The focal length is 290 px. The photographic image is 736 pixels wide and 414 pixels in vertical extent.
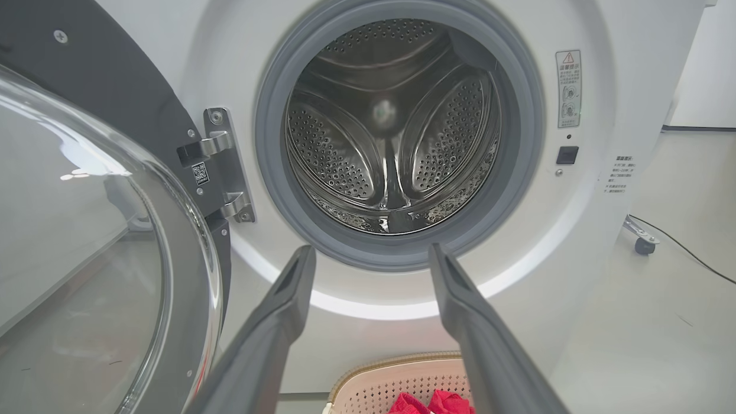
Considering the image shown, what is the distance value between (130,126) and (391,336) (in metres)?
0.368

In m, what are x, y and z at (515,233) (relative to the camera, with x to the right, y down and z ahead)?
(0.172, 0.031, 0.334)

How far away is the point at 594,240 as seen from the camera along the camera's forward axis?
34.0 centimetres

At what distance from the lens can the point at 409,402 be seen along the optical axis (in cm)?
42.8

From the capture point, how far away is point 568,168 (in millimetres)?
300

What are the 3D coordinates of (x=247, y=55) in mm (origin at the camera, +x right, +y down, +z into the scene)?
(-113, -144, 265)

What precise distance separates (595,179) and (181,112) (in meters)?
0.413

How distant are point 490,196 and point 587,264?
16.5 cm

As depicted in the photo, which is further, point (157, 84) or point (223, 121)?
point (223, 121)

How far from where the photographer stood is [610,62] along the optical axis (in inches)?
9.96

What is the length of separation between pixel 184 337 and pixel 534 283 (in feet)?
1.256

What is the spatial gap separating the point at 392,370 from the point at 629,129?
41.3cm

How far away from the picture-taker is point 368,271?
36.1 centimetres

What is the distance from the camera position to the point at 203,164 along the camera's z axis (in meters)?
0.275

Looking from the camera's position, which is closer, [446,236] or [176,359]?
[176,359]

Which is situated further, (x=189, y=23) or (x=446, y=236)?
(x=446, y=236)

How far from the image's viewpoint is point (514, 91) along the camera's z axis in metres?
0.267

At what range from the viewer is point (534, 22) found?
0.243 meters

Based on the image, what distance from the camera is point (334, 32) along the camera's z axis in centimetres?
25.8

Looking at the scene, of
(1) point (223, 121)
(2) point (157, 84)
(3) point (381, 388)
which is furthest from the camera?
(3) point (381, 388)

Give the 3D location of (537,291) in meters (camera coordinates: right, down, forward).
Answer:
(0.218, 0.108, 0.370)

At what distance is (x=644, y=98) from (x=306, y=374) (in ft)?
1.728

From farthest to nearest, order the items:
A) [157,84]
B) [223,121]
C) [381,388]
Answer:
1. [381,388]
2. [223,121]
3. [157,84]
